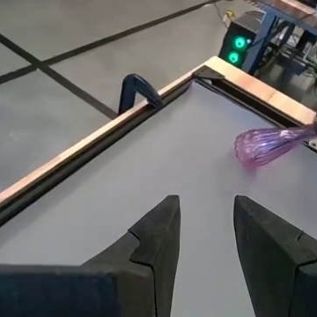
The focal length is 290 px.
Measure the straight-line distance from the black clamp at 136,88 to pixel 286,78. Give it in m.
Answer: 2.57
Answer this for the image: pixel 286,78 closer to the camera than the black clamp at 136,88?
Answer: No.
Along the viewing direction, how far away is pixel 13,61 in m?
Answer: 2.16
